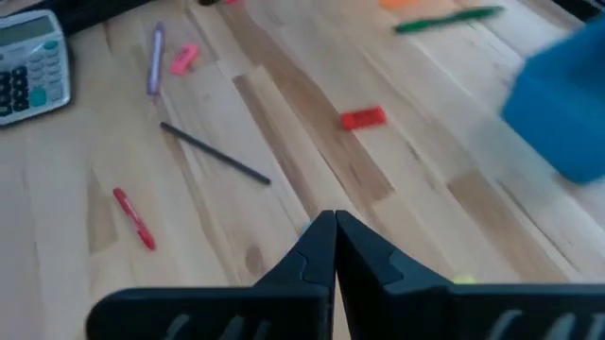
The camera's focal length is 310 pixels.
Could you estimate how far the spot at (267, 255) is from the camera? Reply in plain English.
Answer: The spot at (267, 255) sits about 288 millimetres away.
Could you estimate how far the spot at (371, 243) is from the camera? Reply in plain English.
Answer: The spot at (371, 243) sits about 78 millimetres away.
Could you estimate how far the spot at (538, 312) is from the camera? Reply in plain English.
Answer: The spot at (538, 312) sits about 35 millimetres away.
